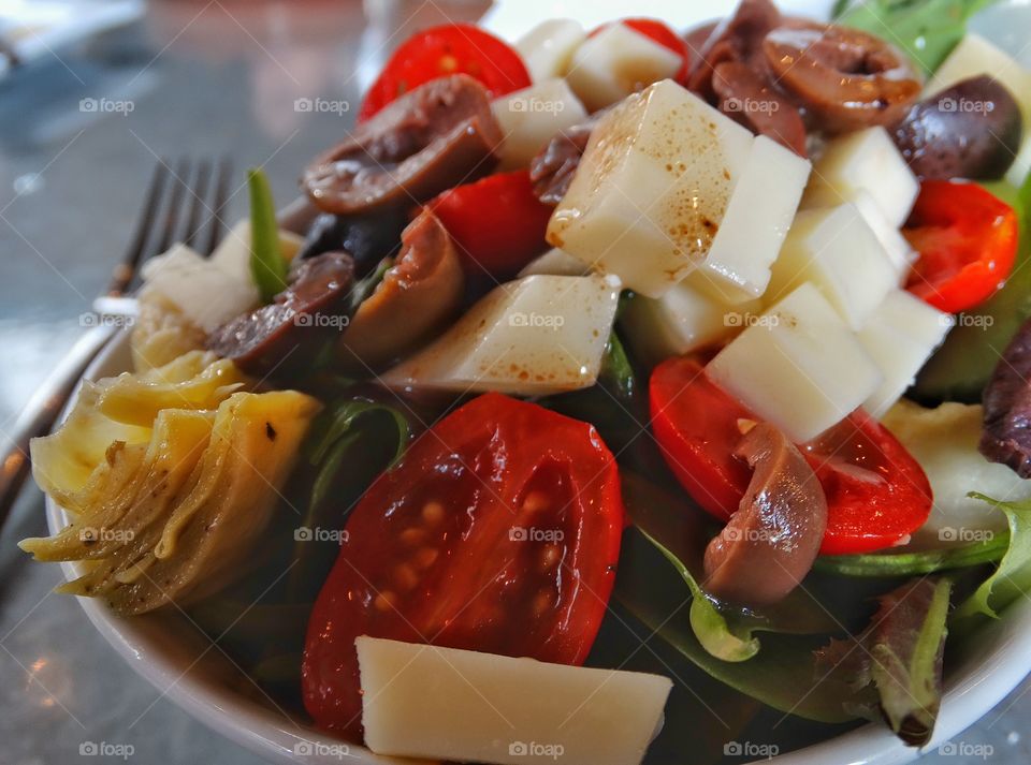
* **the spot at pixel (568, 631) camera range:** 12 cm.
* **the cubed cheese near (521, 340) camera range:** 13 cm.
* **the green leaf near (914, 560) camera range:** 12 cm.
* **the fork tine near (140, 233) camera range:** 22 cm.
* **the red tomato half near (473, 548) camera range:** 12 cm.
